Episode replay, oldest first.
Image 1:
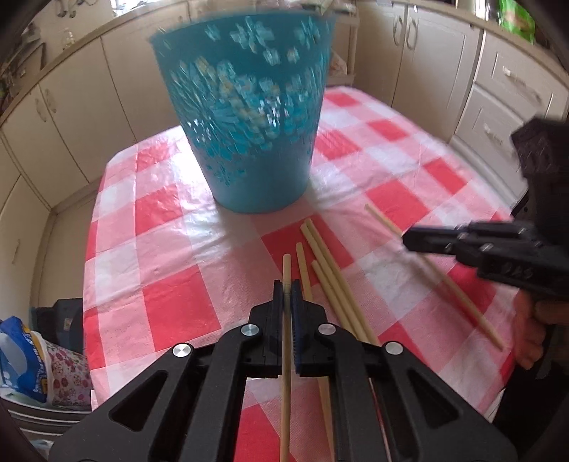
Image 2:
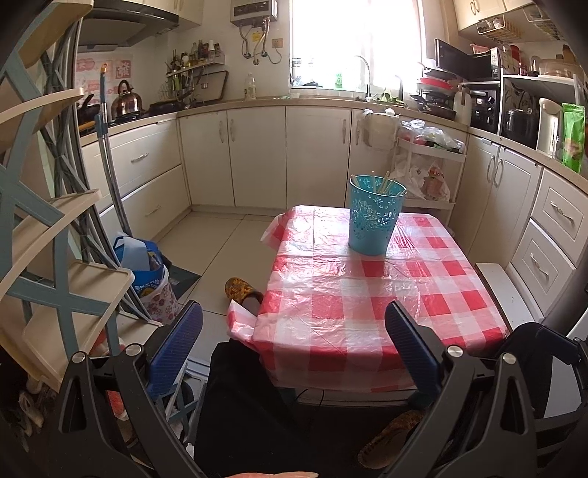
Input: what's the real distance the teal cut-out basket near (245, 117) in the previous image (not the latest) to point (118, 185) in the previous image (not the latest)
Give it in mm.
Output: 226
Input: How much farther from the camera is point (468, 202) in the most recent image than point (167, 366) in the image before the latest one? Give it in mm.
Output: 974
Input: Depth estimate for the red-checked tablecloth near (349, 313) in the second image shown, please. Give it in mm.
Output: 371
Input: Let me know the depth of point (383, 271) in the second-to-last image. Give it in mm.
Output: 158
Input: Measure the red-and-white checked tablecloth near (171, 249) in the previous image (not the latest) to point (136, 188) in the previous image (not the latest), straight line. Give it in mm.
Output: 115
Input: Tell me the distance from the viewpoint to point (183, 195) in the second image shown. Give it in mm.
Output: 1500
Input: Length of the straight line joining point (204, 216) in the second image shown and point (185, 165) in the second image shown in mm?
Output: 408
